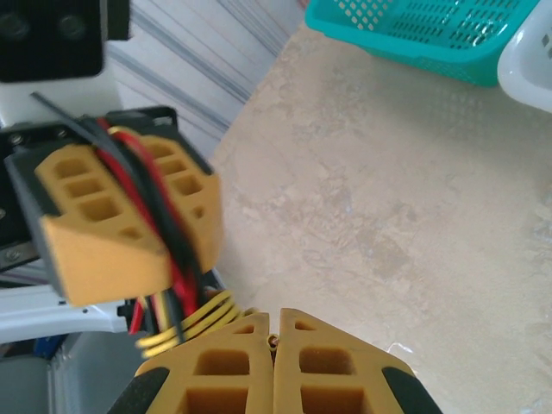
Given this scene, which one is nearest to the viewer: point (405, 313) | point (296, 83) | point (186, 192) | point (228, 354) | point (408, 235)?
point (228, 354)

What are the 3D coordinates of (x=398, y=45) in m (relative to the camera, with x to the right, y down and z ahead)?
(0.119, -0.153, 0.324)

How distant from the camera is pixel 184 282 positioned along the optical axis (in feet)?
0.370

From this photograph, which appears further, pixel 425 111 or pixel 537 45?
pixel 425 111

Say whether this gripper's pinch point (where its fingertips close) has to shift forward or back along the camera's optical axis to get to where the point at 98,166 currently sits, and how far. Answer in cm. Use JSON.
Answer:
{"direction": "forward", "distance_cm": 3.0}

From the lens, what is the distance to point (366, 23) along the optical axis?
18.41 inches

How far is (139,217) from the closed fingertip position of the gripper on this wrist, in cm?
5.7

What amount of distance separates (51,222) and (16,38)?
69 millimetres

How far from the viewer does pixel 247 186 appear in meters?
0.572

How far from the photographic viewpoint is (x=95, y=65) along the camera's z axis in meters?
0.139

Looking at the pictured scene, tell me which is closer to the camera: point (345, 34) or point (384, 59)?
point (345, 34)

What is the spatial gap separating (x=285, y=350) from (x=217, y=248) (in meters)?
0.060

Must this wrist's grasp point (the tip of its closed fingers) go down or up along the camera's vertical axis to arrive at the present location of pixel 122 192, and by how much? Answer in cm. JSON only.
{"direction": "up", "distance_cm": 3.8}

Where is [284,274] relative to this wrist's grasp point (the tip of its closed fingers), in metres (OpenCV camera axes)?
(0.013, 0.061, 0.368)

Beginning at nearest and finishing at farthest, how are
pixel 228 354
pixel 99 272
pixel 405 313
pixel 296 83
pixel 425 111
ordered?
pixel 228 354 → pixel 99 272 → pixel 405 313 → pixel 425 111 → pixel 296 83

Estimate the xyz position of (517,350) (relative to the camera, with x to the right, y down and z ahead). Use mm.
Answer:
(200, 120, 278)

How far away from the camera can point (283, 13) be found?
2.182 feet

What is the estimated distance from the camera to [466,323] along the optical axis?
307mm

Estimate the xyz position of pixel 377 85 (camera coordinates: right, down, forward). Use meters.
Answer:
(0.140, -0.162, 0.459)

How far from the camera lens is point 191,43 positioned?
611mm

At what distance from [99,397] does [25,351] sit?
35.5cm

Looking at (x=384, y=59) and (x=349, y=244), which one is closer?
(x=349, y=244)

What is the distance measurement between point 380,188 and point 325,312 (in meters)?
0.162

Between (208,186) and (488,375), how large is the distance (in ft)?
0.977

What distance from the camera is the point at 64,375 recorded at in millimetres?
802

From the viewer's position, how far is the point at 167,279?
109 mm

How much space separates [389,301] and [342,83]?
0.317 m
